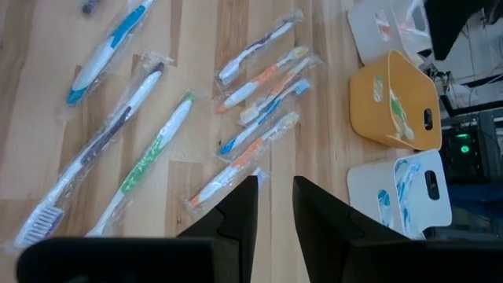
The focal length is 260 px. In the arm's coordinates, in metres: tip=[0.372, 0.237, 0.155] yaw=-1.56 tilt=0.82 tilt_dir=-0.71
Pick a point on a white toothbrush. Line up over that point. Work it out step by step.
White toothbrush: pixel (42, 221)
Where the gripper would land: (162, 192)
Error right in the image: about -0.085 m
Error up in the image: about -0.023 m
Image right, in the arm's axes = (cos(yaw), sin(yaw)) = (cos(-1.56), sin(-1.56)) = (0.011, -1.000)
Image up, in the arm's axes = (-sin(yaw), cos(yaw)) = (1.000, 0.011)
Move = error right * image right + error up * image up = -0.085 * (0.011, -1.000) + (-0.023) * (1.000, 0.011) = (-0.024, 0.085) m
Target = tip + move = (0.372, 0.237) + (-0.024, 0.085) = (0.348, 0.322) m
Length of the move = sqrt((-0.024)^2 + 0.085^2) = 0.088 m
Already lined up (within 0.02 m)? 0.088 >= 0.02, so no
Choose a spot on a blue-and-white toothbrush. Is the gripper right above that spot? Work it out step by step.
Blue-and-white toothbrush: pixel (301, 86)
Where the gripper would land: (162, 192)
Error right in the image: about 0.181 m
Error up in the image: about 0.152 m
Image right, in the arm's axes = (cos(yaw), sin(yaw)) = (cos(-1.56), sin(-1.56)) = (0.011, -1.000)
Image up, in the arm's axes = (-sin(yaw), cos(yaw)) = (1.000, 0.011)
Move = error right * image right + error up * image up = 0.181 * (0.011, -1.000) + 0.152 * (1.000, 0.011) = (0.154, -0.179) m
Target = tip + move = (0.372, 0.237) + (0.154, -0.179) = (0.526, 0.058) m
Length of the move = sqrt(0.154^2 + (-0.179)^2) = 0.236 m
Lined up (within 0.02 m)? 0.236 >= 0.02, so no
